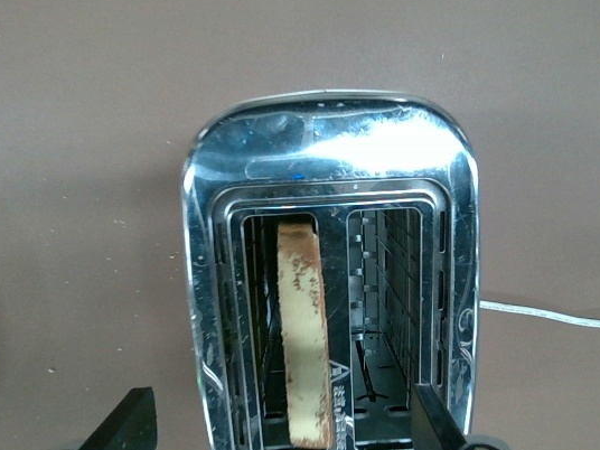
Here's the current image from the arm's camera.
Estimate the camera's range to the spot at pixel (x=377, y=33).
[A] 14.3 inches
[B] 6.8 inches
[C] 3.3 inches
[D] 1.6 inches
[A] 14.3 inches
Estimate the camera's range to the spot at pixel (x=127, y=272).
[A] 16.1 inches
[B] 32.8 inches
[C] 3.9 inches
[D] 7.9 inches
[A] 16.1 inches
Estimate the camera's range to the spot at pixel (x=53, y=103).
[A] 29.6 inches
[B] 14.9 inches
[B] 14.9 inches
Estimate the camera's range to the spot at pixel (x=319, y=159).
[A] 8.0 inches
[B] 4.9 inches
[A] 8.0 inches
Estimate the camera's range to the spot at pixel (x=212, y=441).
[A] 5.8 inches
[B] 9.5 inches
[B] 9.5 inches
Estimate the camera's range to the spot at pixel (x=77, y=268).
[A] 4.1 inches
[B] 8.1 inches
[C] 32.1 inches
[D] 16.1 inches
[D] 16.1 inches
